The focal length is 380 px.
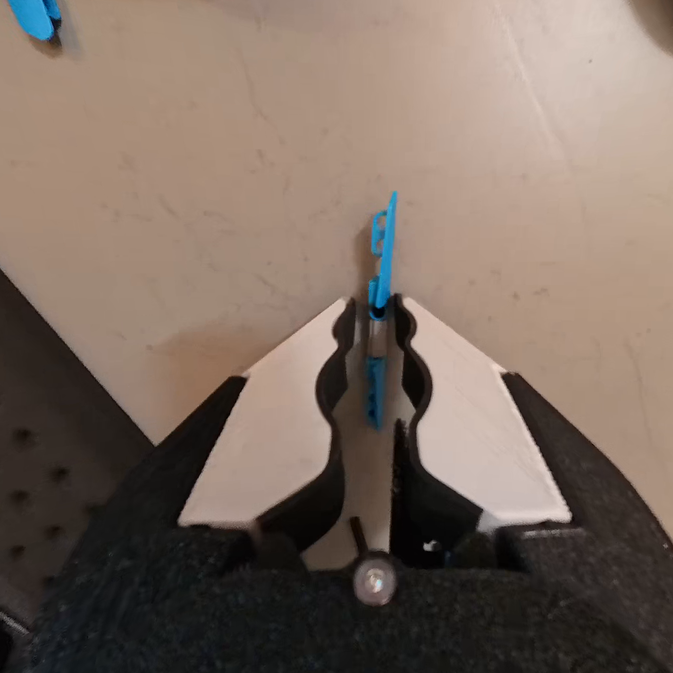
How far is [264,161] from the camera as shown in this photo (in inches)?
5.79

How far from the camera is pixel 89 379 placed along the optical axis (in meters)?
0.182

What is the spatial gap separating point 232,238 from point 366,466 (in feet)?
0.386

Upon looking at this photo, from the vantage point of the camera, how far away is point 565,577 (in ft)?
0.169

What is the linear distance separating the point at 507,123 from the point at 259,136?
0.090 meters

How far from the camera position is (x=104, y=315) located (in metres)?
0.175

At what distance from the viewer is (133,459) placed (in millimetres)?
184

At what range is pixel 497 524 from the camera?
0.059 m

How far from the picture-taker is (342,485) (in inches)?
2.97

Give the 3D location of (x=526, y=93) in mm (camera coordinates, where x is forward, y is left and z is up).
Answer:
(127, -68, 85)

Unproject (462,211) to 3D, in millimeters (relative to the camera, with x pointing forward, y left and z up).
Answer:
(141, -50, 48)

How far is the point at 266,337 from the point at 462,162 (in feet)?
0.344

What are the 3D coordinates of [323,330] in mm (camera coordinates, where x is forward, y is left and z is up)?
(112, 3, 2)

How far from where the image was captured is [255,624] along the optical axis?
49 mm

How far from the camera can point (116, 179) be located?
0.515 feet
